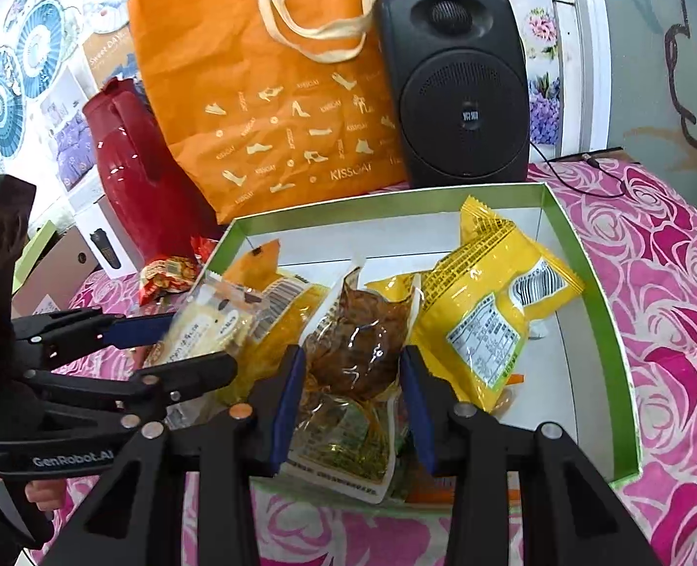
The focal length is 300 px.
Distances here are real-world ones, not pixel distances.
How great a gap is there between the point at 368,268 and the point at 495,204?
12.5 cm

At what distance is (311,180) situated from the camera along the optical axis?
0.333 m

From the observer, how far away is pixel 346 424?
11.0 cm

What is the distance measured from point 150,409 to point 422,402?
9.9cm

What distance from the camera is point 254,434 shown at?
2.79 inches

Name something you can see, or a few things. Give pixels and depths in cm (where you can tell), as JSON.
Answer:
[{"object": "brown snack pouch", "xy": [359, 346], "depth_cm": 11.0}, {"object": "worktop", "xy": [682, 273]}]

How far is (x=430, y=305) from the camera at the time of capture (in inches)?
5.23

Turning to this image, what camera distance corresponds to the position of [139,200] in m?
0.318

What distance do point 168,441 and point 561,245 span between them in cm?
23.7

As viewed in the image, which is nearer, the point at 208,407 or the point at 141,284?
the point at 208,407

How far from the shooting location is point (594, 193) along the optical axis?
253mm

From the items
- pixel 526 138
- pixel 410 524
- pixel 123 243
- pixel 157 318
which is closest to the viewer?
pixel 410 524

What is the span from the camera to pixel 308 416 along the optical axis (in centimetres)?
11.5

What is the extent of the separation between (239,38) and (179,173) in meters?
0.197

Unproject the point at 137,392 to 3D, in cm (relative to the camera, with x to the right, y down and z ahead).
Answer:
(-8.0, 4.2, 8.8)

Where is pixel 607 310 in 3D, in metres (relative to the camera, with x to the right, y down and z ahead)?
(0.134, 0.015, 0.112)

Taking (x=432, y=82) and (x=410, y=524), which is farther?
(x=432, y=82)

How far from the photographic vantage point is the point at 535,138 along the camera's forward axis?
34.0 centimetres
